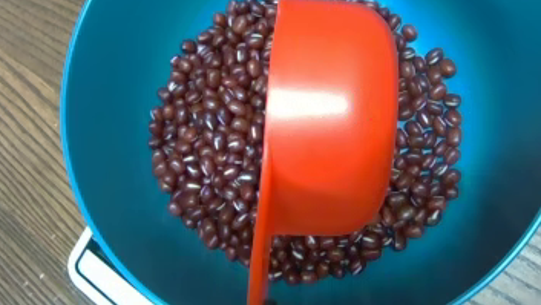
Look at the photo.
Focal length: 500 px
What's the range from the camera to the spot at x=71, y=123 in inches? Roughly 6.9 inches.
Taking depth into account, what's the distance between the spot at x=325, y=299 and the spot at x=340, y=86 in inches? I get 4.1 inches.
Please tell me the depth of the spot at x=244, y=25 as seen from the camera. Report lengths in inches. I'd estimate 8.6 inches.
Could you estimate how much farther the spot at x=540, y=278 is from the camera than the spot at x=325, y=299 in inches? It's 1.6 inches deeper.
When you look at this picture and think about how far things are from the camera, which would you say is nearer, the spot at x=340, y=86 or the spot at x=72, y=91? the spot at x=340, y=86
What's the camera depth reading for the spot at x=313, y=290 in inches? Roughly 7.5 inches.
